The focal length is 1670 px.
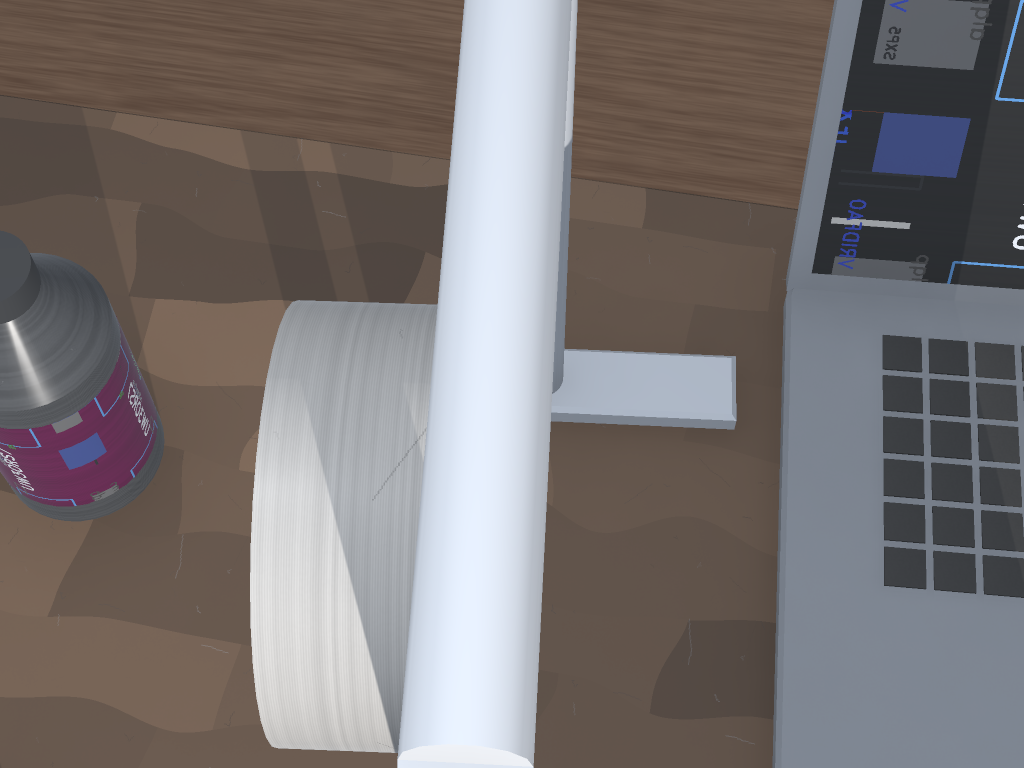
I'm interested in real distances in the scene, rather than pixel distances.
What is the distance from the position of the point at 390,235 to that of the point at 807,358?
189 millimetres

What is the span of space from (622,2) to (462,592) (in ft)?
4.81

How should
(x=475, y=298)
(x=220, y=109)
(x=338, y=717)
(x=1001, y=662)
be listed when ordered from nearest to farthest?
1. (x=475, y=298)
2. (x=338, y=717)
3. (x=1001, y=662)
4. (x=220, y=109)

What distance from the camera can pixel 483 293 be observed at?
9.47 inches

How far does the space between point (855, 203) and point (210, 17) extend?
3.544 ft

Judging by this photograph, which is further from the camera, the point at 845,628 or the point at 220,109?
the point at 220,109

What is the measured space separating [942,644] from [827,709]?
0.171ft

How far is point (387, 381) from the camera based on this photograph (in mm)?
328

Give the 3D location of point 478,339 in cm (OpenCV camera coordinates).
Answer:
(-0.5, -0.6, 23.7)

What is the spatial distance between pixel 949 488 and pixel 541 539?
0.46 metres

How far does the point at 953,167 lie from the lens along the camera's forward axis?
65.7cm

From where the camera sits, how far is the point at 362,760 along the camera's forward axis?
0.62 metres

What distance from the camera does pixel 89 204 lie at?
74.3 cm

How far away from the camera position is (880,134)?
650 mm

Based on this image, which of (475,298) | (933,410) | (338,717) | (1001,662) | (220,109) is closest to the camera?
(475,298)

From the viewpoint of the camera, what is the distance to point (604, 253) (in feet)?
2.39

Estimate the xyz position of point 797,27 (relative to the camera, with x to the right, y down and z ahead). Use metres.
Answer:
(0.275, -0.344, 1.610)

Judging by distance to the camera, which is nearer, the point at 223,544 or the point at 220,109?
the point at 223,544

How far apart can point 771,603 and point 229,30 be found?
1.12 m

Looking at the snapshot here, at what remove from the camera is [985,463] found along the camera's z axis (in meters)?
0.67

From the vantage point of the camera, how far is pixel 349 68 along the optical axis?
1.59 metres

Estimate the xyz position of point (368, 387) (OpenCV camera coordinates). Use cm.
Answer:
(-2.8, 0.1, 32.7)

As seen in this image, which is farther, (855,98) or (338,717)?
(855,98)
